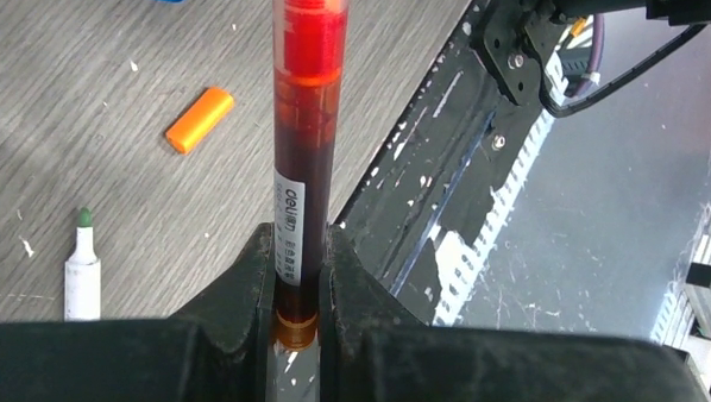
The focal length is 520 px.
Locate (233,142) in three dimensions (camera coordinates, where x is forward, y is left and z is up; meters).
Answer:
(0.227, 0.055, 0.027)

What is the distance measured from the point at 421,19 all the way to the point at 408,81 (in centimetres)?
3.7

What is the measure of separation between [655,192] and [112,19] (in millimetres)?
565

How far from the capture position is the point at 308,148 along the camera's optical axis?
0.273 feet

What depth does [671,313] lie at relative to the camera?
65.0 centimetres

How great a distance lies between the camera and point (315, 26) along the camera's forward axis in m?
0.068

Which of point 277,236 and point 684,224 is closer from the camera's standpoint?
point 277,236

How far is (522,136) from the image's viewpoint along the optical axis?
0.382 m

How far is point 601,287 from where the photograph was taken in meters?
0.506

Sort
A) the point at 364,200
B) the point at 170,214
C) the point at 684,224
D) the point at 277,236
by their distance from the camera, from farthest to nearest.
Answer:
1. the point at 684,224
2. the point at 364,200
3. the point at 170,214
4. the point at 277,236

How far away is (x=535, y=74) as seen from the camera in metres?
0.373

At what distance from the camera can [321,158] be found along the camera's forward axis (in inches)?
3.38

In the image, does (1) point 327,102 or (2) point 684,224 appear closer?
(1) point 327,102

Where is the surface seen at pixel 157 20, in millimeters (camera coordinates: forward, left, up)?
(196, 79, 72)

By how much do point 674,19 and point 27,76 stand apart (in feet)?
1.102

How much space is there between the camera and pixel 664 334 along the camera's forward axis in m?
0.642

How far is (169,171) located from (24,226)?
0.190ft

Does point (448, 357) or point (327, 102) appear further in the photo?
point (327, 102)

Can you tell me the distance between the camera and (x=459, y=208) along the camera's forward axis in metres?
0.343

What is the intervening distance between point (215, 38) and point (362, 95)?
0.090 metres

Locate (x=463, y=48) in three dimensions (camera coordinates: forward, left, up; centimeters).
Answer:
(32.9, -6.7, 9.7)

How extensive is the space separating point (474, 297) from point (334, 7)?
0.325 metres

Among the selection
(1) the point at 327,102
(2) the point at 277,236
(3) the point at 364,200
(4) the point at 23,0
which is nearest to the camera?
(1) the point at 327,102
